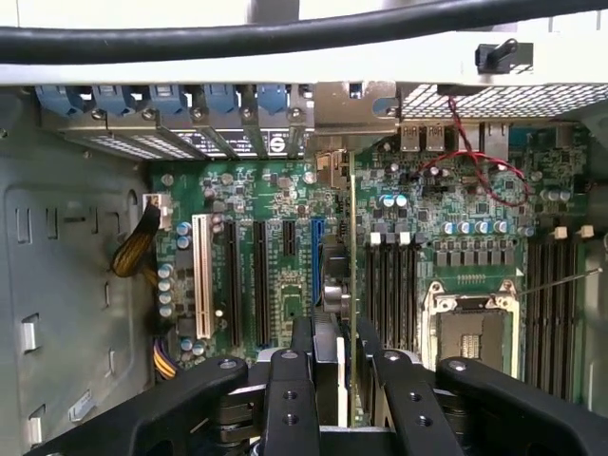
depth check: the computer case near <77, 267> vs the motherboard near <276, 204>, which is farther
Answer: The motherboard.
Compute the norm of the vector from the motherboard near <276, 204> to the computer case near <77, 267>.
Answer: 13.2 centimeters.
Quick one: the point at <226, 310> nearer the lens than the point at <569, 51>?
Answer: No.
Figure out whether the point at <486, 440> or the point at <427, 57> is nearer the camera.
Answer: The point at <486, 440>.
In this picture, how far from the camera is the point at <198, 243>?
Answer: 25.5 centimeters.
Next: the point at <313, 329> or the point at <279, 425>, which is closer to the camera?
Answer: The point at <279, 425>.
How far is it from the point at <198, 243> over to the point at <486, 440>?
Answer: 20.4 centimeters.
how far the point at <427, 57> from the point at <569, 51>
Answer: 4.7 centimeters.
